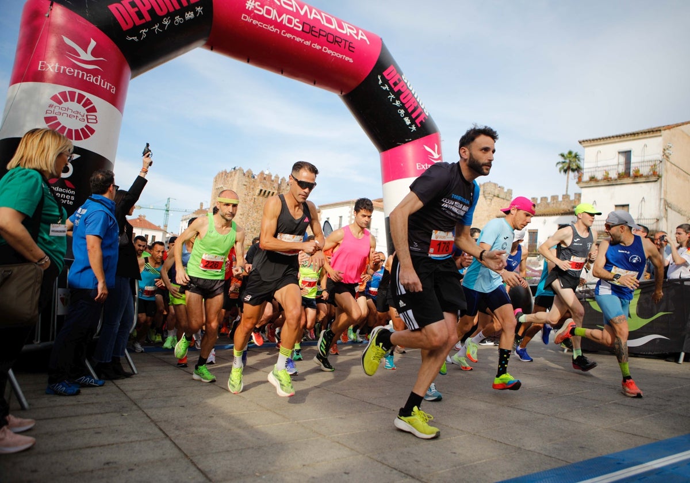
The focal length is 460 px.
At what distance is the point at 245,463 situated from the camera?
8.34ft

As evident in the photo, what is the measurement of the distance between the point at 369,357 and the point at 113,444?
2.20 metres

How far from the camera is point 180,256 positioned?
5.58 metres

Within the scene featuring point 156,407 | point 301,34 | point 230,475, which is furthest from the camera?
point 301,34

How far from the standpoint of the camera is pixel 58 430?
2990 millimetres

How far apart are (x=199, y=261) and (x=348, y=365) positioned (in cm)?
253

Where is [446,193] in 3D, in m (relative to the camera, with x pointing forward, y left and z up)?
(3.67, -0.80, 0.38)

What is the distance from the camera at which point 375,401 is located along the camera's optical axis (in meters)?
4.27

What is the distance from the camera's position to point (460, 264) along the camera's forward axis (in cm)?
745

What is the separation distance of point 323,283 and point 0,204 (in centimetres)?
540

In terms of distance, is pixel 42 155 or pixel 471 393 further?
pixel 471 393

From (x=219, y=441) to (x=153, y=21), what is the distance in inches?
232

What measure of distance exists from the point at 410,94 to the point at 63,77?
6.15 metres

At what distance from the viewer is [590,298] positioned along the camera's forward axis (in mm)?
9031

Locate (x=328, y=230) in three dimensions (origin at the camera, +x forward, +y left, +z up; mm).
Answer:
(10773, 393, 247)

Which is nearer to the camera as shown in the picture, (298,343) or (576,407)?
(576,407)

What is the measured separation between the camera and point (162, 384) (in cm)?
466

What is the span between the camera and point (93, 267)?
4.29m

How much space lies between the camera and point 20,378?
469cm

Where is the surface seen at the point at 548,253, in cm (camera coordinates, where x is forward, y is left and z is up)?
(673, -295, -17)

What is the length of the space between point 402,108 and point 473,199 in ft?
19.1

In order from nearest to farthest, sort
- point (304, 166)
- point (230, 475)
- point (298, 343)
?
point (230, 475) → point (304, 166) → point (298, 343)

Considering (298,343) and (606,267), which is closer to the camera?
(606,267)
